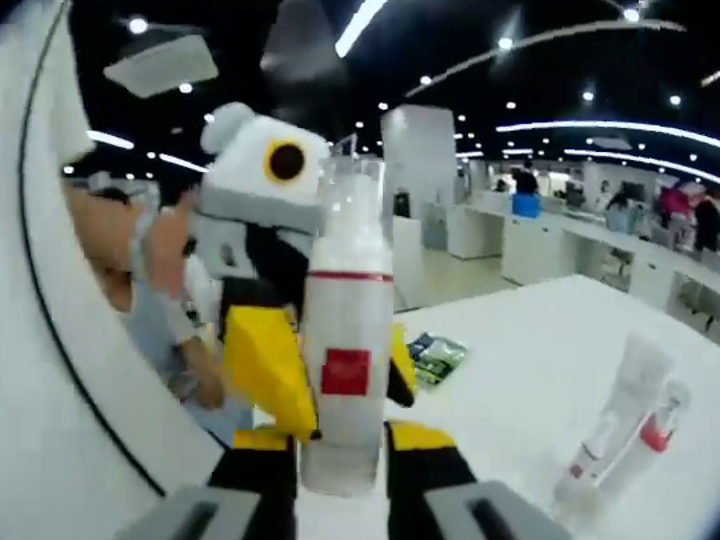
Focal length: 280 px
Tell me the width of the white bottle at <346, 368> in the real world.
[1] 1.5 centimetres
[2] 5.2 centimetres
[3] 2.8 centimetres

[3]

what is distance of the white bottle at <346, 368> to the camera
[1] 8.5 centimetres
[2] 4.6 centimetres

[1]

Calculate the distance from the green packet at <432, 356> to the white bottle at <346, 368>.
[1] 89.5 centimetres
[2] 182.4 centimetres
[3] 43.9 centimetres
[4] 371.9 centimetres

[3]

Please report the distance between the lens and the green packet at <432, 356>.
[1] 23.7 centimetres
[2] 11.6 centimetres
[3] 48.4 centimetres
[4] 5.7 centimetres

[3]

